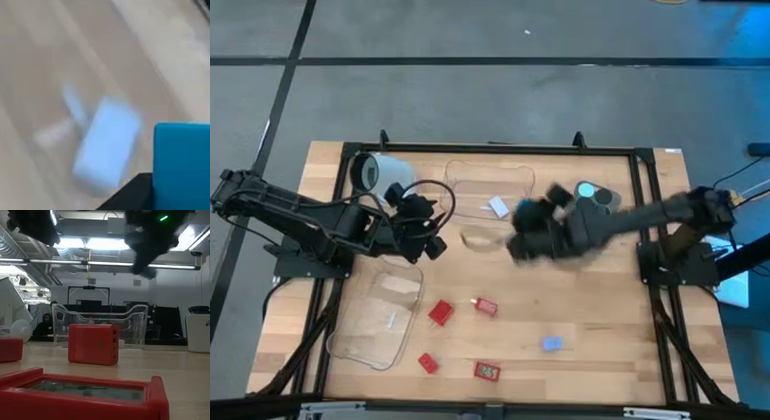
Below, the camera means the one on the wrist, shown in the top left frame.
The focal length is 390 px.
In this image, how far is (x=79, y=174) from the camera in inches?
11.82

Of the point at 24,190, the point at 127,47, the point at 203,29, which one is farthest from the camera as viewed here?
the point at 203,29

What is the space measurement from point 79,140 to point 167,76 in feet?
0.366

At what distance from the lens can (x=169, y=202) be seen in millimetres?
93

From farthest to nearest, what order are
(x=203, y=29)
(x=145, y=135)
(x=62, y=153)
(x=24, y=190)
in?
(x=203, y=29) → (x=145, y=135) → (x=62, y=153) → (x=24, y=190)

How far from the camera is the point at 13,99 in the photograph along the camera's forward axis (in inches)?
12.32

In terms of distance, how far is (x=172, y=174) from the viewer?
93mm

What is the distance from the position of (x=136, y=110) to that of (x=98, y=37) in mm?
76

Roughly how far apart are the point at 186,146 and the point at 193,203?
0.014 meters

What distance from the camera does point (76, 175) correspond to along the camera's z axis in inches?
11.81

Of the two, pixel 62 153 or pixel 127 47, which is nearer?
pixel 62 153

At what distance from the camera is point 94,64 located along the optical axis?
1.154 ft

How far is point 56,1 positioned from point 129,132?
0.467ft

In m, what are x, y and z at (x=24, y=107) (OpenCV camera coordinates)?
(-0.058, 0.003, 0.312)

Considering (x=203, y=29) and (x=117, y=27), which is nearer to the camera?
(x=117, y=27)

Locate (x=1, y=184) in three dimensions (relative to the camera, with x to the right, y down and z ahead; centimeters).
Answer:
(-6.8, 5.4, 28.1)

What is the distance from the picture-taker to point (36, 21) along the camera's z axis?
35.4cm

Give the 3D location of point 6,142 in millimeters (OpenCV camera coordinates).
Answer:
(-68, 27, 296)

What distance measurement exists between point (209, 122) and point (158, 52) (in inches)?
3.30

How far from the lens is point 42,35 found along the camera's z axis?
0.348 metres

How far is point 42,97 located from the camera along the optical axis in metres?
0.321

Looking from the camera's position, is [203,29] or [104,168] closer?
[104,168]

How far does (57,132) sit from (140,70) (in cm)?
10.1
